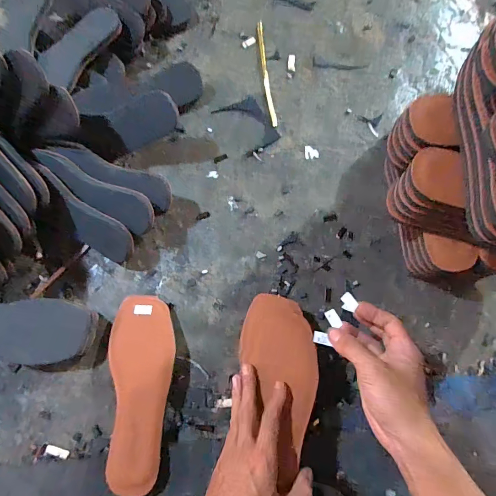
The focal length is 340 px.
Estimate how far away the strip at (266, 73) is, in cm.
60.8
